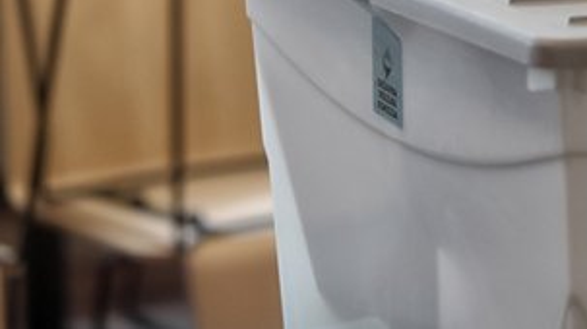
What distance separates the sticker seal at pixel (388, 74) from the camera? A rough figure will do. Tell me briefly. Looks like 8ft.
